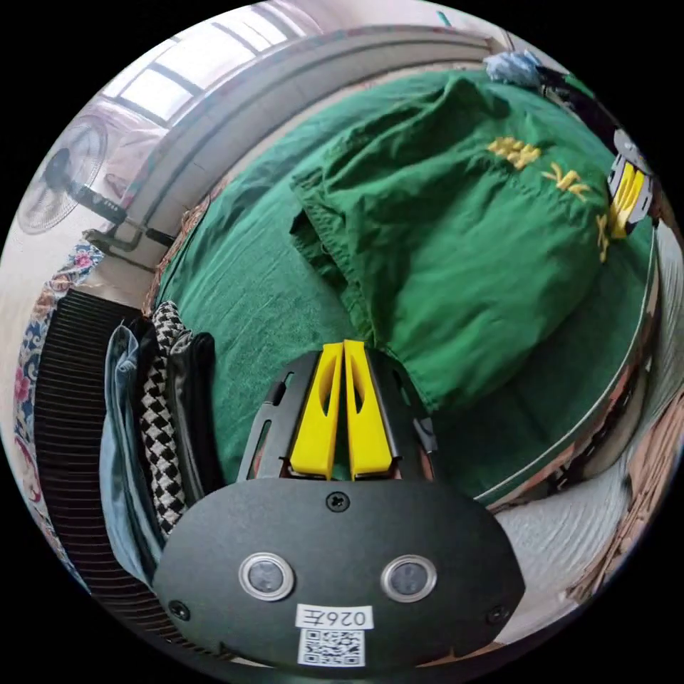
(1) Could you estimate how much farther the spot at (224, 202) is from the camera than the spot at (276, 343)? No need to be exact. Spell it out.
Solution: Sixteen centimetres
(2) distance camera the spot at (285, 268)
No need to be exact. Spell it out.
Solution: Twenty-nine centimetres
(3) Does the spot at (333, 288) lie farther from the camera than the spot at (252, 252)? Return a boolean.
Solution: False
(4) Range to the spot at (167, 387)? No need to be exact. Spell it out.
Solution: Twenty-seven centimetres
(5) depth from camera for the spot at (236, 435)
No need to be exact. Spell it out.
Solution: Twenty-eight centimetres
